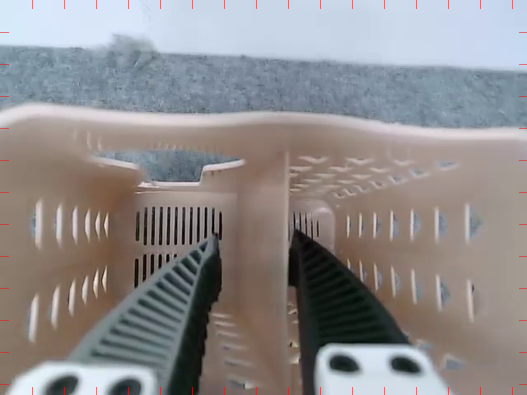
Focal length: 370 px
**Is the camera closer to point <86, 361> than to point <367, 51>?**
Yes.

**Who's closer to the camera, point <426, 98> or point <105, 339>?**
point <105, 339>

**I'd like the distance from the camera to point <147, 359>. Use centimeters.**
8.0

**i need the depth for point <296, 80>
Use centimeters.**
22.9

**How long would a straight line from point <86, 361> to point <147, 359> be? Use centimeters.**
1.2

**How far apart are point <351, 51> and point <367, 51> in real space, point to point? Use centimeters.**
1.1

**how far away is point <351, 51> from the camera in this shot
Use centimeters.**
23.3

